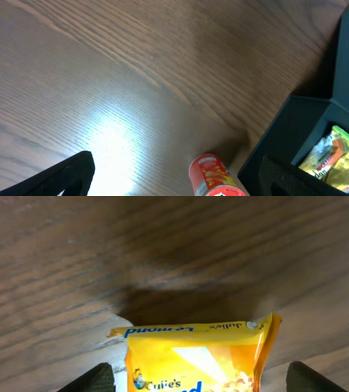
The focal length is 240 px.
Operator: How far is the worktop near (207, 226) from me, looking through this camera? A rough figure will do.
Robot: 11 cm
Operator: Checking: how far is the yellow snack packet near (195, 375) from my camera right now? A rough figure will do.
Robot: 10 cm
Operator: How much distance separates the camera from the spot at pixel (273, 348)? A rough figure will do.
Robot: 13 cm
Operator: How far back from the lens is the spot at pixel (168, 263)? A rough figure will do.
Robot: 12 cm
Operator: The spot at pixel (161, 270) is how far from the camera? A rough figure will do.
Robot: 12 cm
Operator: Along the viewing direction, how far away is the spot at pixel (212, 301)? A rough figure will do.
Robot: 12 cm
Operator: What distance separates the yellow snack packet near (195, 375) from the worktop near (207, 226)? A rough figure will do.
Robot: 7 cm
